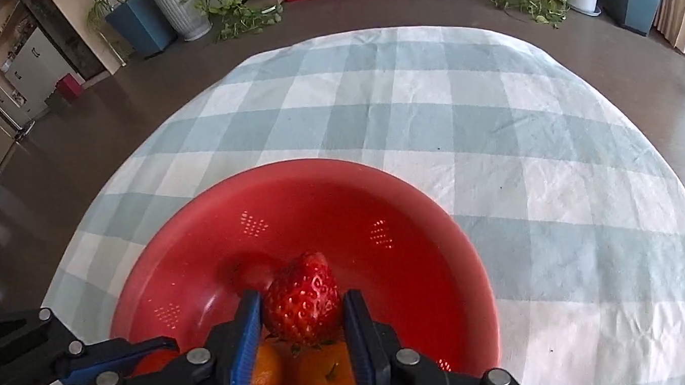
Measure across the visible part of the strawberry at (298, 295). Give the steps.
Actual size ≈ 3.4 cm
Edge pixels: (289, 262), (312, 347)
Size in the image = √((312 - 289)² + (347 - 262)²) = 88 px
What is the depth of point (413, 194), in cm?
13.9
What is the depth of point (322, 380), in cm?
13.2
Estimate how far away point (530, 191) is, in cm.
16.9
